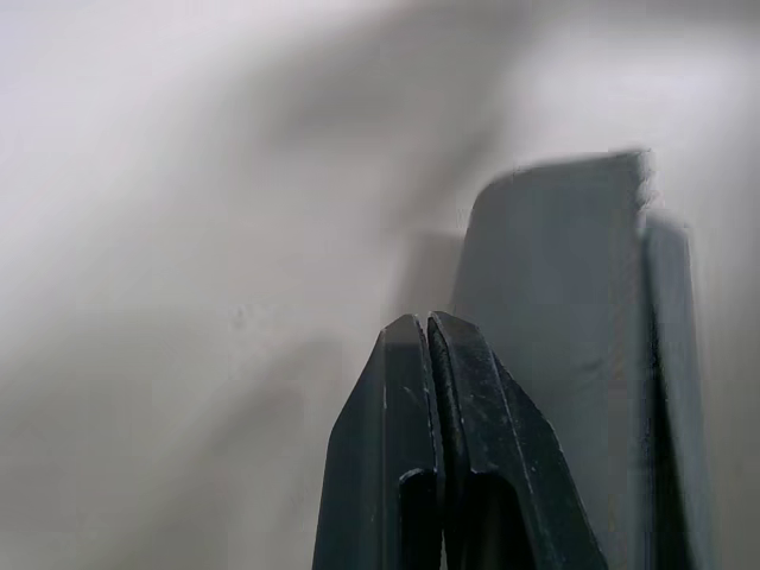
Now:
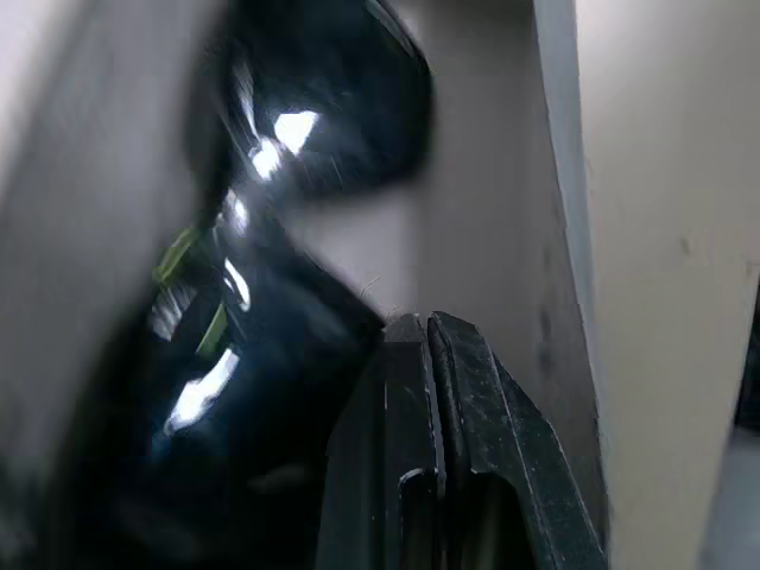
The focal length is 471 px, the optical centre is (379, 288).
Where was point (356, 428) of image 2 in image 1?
on the gripper
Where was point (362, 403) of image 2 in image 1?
on the gripper
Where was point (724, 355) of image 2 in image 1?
out of view
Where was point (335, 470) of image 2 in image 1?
on the gripper
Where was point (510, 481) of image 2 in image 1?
on the gripper
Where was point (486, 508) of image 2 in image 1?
on the gripper
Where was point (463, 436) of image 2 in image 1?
on the gripper
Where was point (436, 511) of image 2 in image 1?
on the gripper
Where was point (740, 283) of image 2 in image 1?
out of view
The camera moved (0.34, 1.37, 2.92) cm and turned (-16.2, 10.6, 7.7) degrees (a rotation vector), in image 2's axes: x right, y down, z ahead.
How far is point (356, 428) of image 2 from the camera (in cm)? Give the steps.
In image 1: it moves with the camera, so can't triangulate
Estimated depth ~ 6.4 cm
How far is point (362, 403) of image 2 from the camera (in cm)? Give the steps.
In image 1: it moves with the camera, so can't triangulate
Estimated depth ~ 6.7 cm
